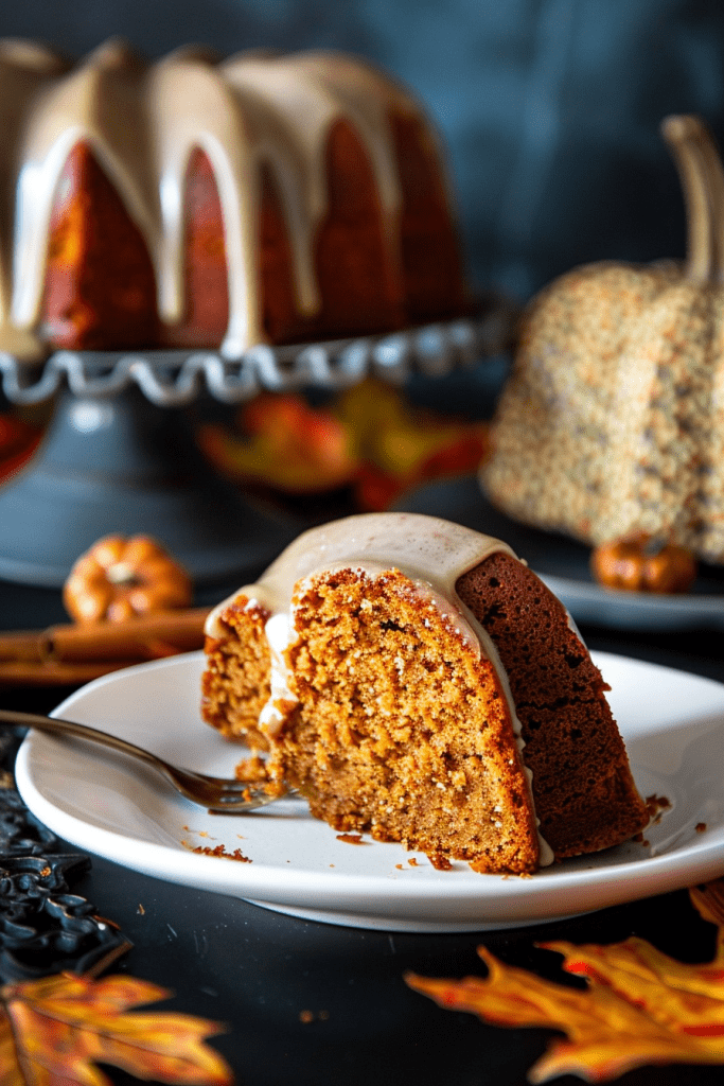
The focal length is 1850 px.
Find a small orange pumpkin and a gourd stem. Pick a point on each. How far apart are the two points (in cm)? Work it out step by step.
Small orange pumpkin: pixel (125, 581), depth ≈ 58.1 cm
Gourd stem: pixel (693, 192), depth ≈ 65.5 cm
Difference across the image ≈ 23.5 cm
Depth difference = 65.5 - 58.1 = 7.4 cm
Straight-line distance = sqrt(difference across the image^2 + depth difference^2) = sqrt(23.5^2 + 7.4^2) = 24.6 cm
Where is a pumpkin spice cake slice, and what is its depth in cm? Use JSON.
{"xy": [423, 696], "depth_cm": 43.3}
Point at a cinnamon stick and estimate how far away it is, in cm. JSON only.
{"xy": [126, 637], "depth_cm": 52.9}
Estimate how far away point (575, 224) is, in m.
0.873
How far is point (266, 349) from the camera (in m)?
0.587
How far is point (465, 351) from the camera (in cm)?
62.5
